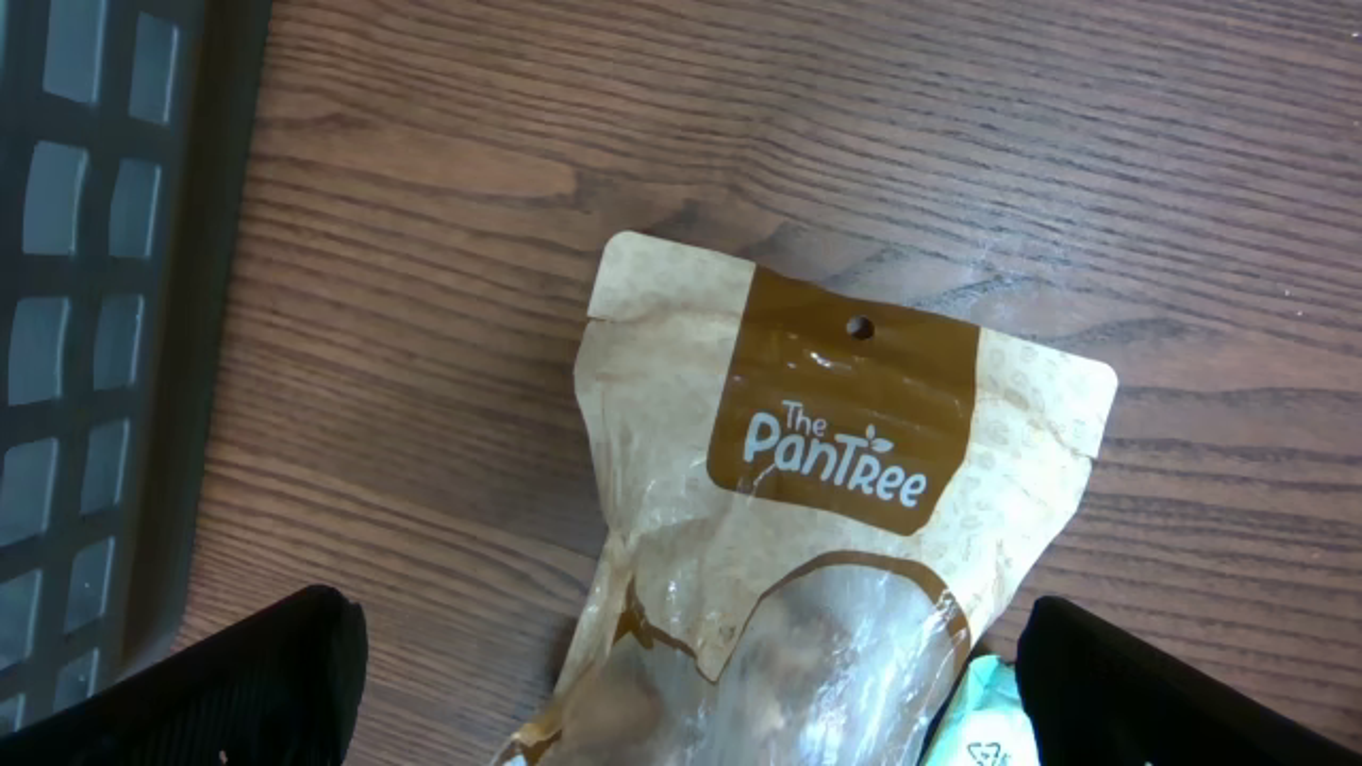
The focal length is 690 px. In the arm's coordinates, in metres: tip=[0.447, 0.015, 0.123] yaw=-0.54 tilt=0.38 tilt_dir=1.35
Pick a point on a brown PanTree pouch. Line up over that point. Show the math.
Brown PanTree pouch: pixel (843, 443)
Where the gripper would land: (721, 484)
Offset right in the image ≈ 0.032 m
Offset up in the image ≈ 0.010 m
Image right, in the arm's axes = (cos(yaw), sin(yaw)) = (cos(-0.54), sin(-0.54)) = (0.858, -0.514)
Image up, in the arm's axes = (-sin(yaw), cos(yaw)) = (0.514, 0.858)
Move = offset right · image right + offset up · image up = 0.032 · (0.858, -0.514) + 0.010 · (0.514, 0.858) = (0.033, -0.008) m
Goal = tip + move = (0.447, 0.015) + (0.033, -0.008) = (0.480, 0.007) m
Length of the move = √(0.033² + (-0.008)²) = 0.034 m
Lined up before moving (within 0.02 m)? 0.034 ≥ 0.02, so no
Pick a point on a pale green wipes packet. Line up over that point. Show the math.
Pale green wipes packet: pixel (975, 713)
Where the gripper would land: (721, 484)
Offset right in the image ≈ 0.074 m
Offset up in the image ≈ -0.073 m
Image right, in the arm's axes = (cos(yaw), sin(yaw)) = (cos(-0.54), sin(-0.54)) = (0.858, -0.514)
Image up, in the arm's axes = (-sin(yaw), cos(yaw)) = (0.514, 0.858)
Move = offset right · image right + offset up · image up = 0.074 · (0.858, -0.514) + (-0.073) · (0.514, 0.858) = (0.026, -0.101) m
Goal = tip + move = (0.447, 0.015) + (0.026, -0.101) = (0.473, -0.086) m
Length of the move = √(0.026² + (-0.101)²) = 0.104 m
Lined up before moving (within 0.02 m)? 0.104 ≥ 0.02, so no
